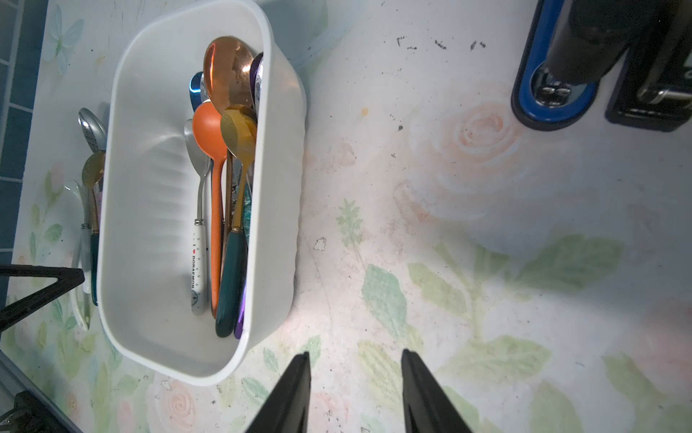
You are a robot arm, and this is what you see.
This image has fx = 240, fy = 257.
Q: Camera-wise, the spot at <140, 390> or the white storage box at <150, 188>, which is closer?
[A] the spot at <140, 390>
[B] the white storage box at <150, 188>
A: B
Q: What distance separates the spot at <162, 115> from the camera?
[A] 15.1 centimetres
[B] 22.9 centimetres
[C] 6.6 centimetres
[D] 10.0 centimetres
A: B
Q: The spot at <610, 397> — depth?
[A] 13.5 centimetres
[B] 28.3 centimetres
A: A
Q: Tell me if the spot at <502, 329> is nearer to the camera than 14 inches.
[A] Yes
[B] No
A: A
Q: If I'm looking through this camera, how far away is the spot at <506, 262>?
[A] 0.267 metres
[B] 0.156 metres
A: B
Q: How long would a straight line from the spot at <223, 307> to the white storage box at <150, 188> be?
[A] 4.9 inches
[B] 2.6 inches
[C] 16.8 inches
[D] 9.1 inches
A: A
